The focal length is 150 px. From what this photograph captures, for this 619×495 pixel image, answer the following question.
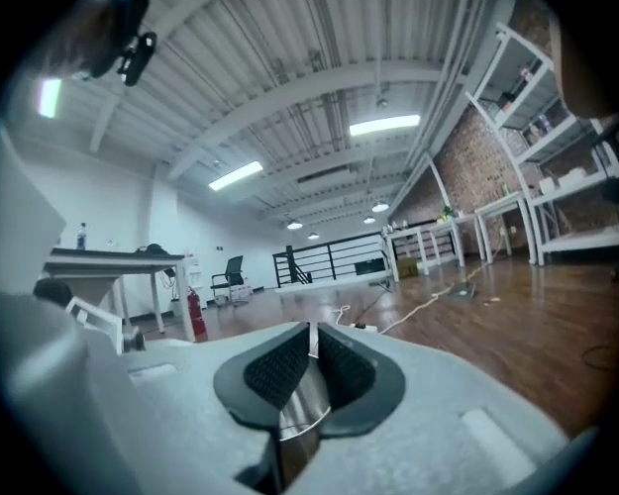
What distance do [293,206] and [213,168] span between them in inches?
118.42

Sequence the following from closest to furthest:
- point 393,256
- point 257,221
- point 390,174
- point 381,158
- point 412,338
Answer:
point 412,338 → point 393,256 → point 381,158 → point 390,174 → point 257,221

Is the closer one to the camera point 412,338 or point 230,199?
point 412,338

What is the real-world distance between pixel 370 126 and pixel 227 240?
4.099m

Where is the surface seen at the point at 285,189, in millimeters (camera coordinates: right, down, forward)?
(-738, -1791, 4401)

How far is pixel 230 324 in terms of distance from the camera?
142.0 cm

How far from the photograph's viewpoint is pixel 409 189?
4.330 m

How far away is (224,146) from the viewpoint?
225.8cm

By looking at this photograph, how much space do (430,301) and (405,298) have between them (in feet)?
0.926

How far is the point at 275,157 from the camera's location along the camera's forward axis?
117.37 inches

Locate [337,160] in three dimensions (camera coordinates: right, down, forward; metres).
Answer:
(0.633, -2.006, 3.123)

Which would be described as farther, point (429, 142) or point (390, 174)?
point (390, 174)

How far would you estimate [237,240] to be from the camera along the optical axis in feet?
13.627

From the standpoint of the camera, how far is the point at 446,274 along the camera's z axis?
5.167ft

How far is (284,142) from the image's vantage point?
2586mm

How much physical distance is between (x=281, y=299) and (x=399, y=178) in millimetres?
5132

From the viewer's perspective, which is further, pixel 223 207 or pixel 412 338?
pixel 223 207

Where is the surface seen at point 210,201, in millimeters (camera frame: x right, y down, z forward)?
(-2595, -1205, 3411)

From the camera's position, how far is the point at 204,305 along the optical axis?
2672 mm

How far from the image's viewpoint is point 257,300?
2.769 m

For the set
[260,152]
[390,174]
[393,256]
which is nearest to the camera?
[393,256]

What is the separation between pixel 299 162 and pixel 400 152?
106.82 inches

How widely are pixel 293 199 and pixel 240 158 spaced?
263.4cm
